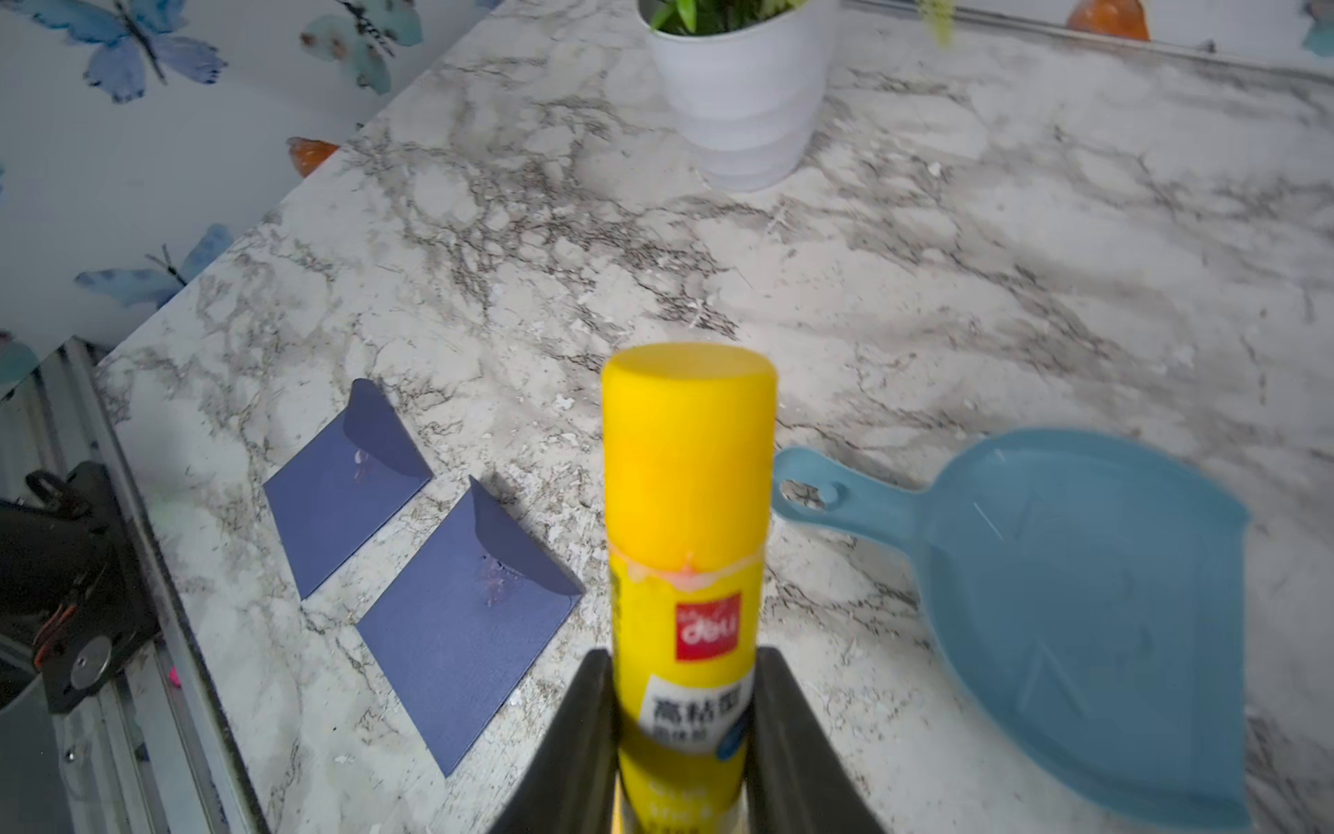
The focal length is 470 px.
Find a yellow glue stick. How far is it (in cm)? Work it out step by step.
Position in the image: (692, 543)
Edge pixels: (612, 588), (761, 588)
Size in pixels = 761 - 612 = 149 px
True size ≈ 2.0 cm
Distance from the camera = focal length × true size / size in pixels = 470 × 2.0 / 149 = 6.3 cm
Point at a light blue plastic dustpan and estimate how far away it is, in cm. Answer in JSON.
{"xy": [1067, 543], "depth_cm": 22.4}
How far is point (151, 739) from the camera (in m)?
0.289
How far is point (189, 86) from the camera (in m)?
0.493
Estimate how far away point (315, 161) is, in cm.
59.7
